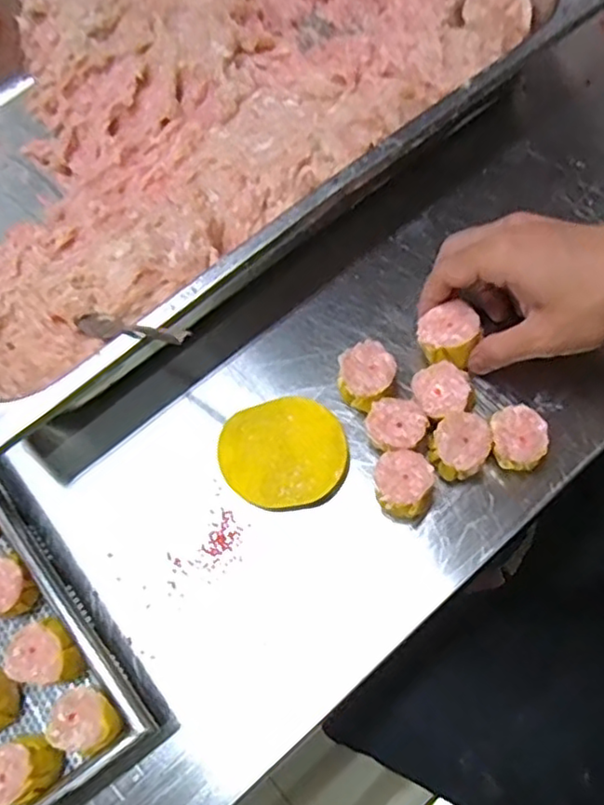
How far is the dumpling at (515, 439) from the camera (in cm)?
42.6
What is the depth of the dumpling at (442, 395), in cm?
43.5
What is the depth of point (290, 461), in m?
0.428
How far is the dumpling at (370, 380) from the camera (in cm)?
43.9
